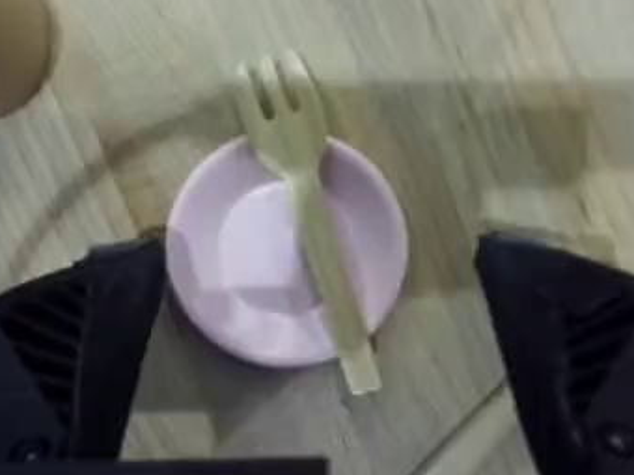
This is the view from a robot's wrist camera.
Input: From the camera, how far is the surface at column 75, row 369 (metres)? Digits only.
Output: 0.162
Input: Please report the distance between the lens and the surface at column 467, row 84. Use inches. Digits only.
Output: 8.9
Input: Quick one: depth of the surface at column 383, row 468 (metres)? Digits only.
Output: 0.246
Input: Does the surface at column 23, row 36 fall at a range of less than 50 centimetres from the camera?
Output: Yes.
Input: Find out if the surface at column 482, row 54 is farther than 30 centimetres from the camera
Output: No.
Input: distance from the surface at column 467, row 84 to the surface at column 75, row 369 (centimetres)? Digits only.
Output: 15.0
